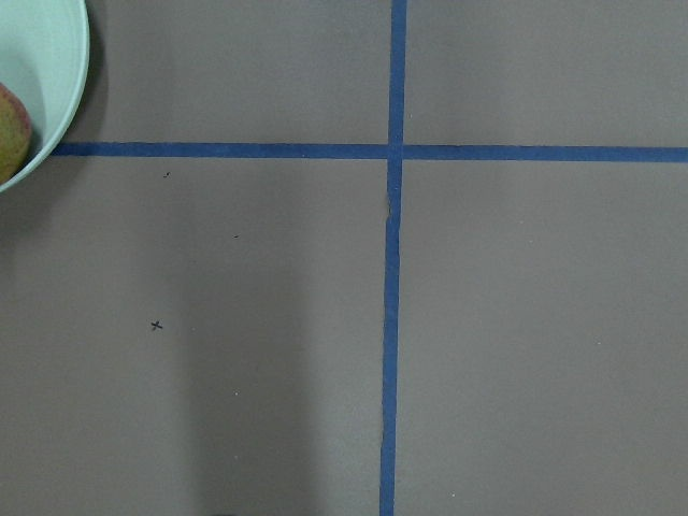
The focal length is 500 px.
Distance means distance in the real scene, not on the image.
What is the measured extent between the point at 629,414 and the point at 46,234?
16.96 inches

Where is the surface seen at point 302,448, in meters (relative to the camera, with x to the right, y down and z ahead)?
(-0.031, 0.137, 0.355)

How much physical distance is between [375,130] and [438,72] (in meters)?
0.058

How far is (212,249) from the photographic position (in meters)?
0.352

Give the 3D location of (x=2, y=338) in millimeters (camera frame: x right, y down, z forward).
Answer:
(-248, 59, 359)

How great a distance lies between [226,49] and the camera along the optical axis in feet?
1.136

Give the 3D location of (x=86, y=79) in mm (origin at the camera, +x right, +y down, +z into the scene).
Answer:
(-183, -125, 350)

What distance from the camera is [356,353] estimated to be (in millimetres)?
351

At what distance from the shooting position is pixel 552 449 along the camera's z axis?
34.9 cm

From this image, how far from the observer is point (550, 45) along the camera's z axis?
0.339 m

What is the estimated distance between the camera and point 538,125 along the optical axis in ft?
1.119

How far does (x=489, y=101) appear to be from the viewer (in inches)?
13.45

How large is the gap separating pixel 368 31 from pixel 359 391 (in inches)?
9.89

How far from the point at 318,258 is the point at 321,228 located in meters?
0.021

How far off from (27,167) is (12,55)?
0.092m

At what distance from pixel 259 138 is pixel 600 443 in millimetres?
321

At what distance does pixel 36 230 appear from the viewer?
35.5 centimetres

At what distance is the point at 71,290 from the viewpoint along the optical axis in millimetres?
356
